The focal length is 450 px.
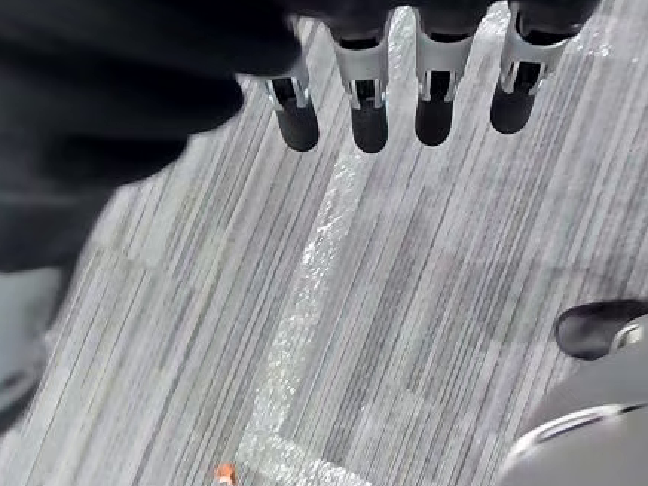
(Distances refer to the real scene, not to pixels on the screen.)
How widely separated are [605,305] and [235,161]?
544 mm

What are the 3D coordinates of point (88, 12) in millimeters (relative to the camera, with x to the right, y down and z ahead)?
(-29, -28, 55)

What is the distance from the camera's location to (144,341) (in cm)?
73.5

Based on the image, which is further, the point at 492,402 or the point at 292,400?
the point at 292,400

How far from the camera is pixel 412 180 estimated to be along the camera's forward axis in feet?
1.951

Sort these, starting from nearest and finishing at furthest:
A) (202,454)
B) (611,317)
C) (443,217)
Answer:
(611,317), (443,217), (202,454)

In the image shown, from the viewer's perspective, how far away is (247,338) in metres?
0.665

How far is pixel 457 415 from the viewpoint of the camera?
0.551 metres

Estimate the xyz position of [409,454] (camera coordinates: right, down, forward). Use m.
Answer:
(0.107, 0.262, 0.569)

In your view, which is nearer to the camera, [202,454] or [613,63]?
[613,63]

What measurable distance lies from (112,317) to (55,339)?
12.9 cm

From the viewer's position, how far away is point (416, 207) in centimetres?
58.9

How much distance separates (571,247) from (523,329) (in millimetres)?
113

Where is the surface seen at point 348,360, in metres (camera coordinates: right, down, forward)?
(0.034, 0.156, 0.606)

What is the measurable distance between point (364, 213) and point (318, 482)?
36.0 cm

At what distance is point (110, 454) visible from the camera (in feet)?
2.418

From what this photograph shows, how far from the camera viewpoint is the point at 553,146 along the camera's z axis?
0.530m

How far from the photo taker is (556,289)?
518 mm

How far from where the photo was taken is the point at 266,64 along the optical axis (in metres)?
0.071

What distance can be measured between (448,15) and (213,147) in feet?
2.249

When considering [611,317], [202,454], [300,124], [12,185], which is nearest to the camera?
[12,185]

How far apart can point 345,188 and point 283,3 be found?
0.570 metres

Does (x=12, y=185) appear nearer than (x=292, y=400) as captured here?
Yes
